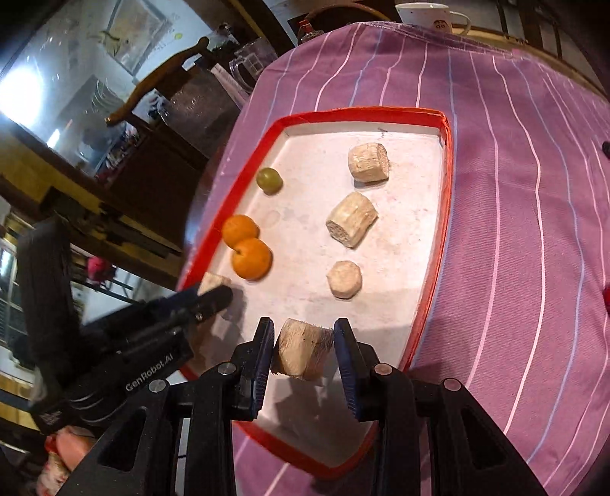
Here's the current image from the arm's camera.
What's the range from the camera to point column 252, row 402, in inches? 2.6in.
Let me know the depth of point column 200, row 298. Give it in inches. 6.2in.
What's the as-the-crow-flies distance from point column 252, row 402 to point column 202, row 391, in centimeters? 1.7cm.
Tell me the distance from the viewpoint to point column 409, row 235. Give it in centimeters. 15.9cm.
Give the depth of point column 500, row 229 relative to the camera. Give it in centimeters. 12.5cm.
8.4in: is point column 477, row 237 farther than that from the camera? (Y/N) N.
